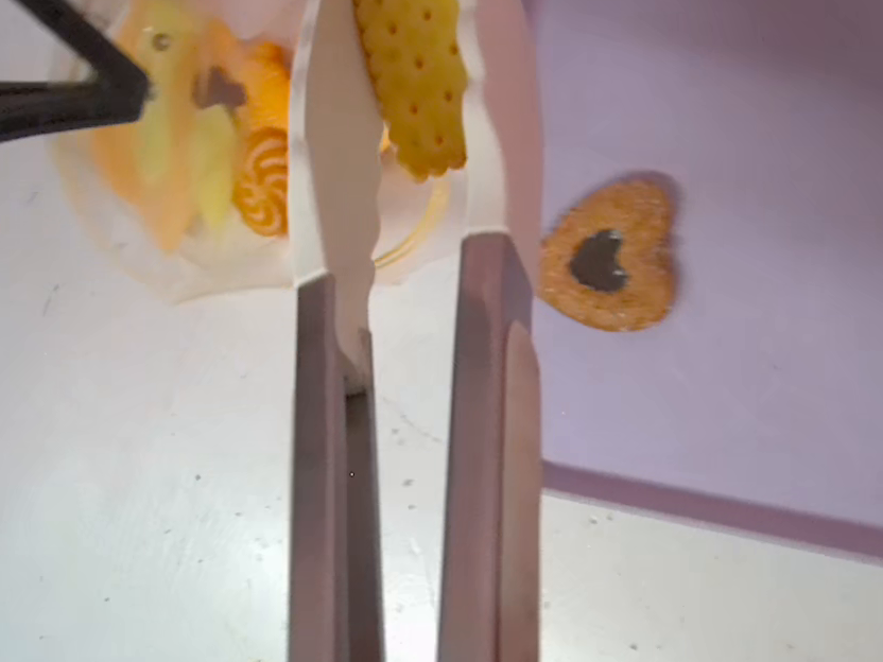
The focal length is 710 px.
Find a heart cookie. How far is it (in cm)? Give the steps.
Location: (610, 284)
Opposite edges: (602, 188), (609, 330)
Size in the image = sqrt((609 - 602)**2 + (330 - 188)**2) = 142 px
True size ~ 4.9 cm
Depth = focal length * true size / size in the image = 710 * 4.9 / 142 = 24.5 cm
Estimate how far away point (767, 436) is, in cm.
24.8
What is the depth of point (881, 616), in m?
0.238
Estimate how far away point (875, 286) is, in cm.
23.5
